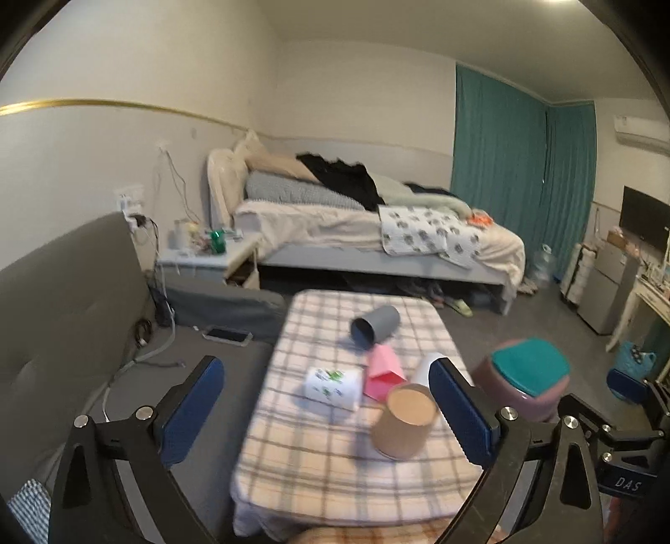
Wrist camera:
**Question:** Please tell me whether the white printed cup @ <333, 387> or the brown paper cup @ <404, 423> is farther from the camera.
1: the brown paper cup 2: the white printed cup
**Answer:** 2

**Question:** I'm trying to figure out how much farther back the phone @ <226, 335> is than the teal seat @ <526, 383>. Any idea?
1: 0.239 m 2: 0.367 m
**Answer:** 2

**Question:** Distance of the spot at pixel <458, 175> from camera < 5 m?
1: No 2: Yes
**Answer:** 2

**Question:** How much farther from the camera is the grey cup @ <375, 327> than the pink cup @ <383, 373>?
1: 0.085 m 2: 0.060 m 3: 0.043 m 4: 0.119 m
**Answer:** 4

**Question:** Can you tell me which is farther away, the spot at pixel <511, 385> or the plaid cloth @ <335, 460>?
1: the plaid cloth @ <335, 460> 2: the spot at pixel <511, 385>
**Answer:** 2

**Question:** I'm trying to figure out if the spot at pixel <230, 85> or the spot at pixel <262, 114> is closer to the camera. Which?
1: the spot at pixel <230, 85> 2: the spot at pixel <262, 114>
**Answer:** 1

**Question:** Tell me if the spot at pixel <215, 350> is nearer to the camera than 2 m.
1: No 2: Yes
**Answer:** 2

